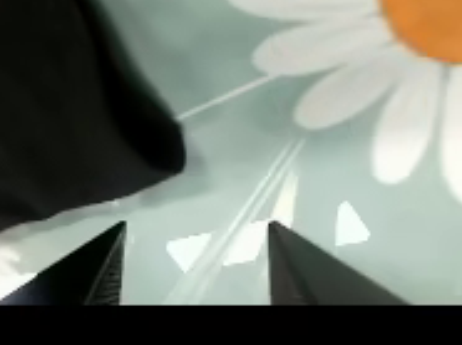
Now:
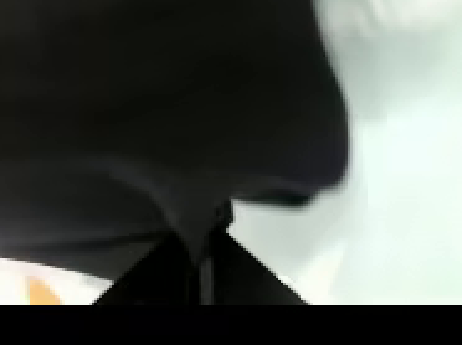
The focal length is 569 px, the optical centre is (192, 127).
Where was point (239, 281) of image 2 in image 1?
on the gripper
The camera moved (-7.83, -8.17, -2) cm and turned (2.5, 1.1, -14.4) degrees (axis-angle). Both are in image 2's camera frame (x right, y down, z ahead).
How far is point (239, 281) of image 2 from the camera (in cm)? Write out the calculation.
In image 1: it moves with the camera, so can't triangulate
Depth by eye ≈ 14.3 cm
